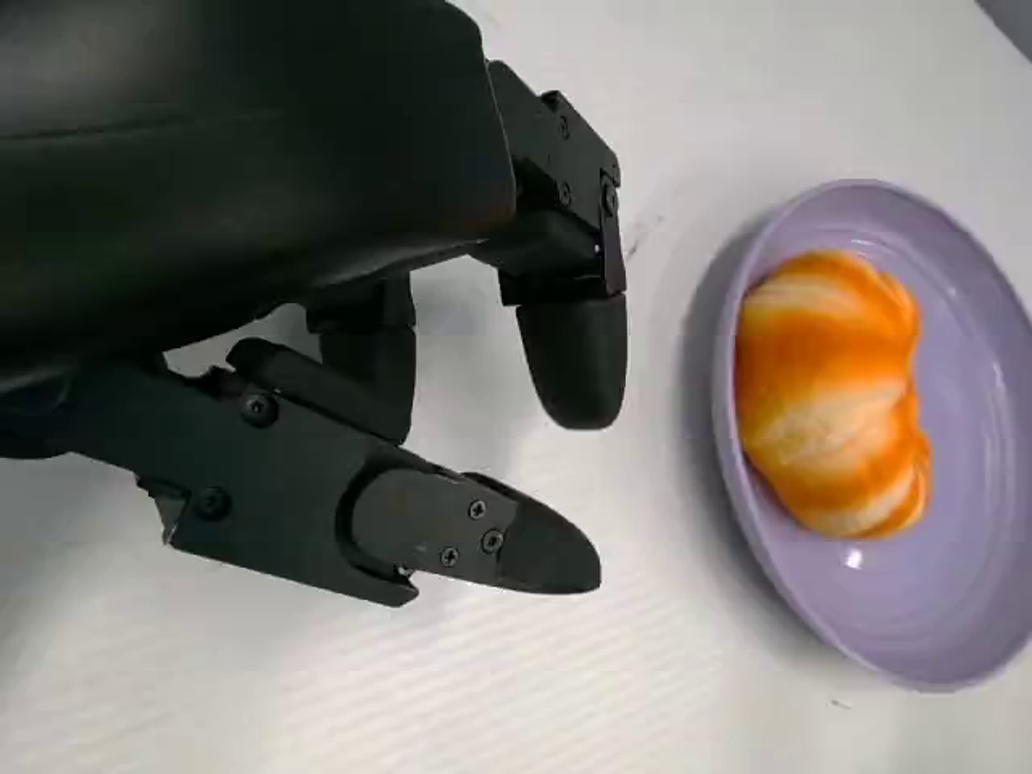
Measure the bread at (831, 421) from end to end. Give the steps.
Real span ≈ 10.0 cm
Endpoints: (818, 251), (841, 536)
Apparent span = √((841 − 818)² + (536 − 251)²) = 286 px
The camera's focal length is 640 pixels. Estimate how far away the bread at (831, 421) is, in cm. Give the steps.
Distance = focal length × real span / apparent span = 640 × 10.0 / 286 = 22.4 cm
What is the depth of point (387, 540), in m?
0.092
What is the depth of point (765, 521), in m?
0.234
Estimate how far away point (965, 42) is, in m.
0.348
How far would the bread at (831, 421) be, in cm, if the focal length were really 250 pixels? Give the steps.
Distance = focal length × real span / apparent span = 250 × 10.0 / 286 = 8.7 cm
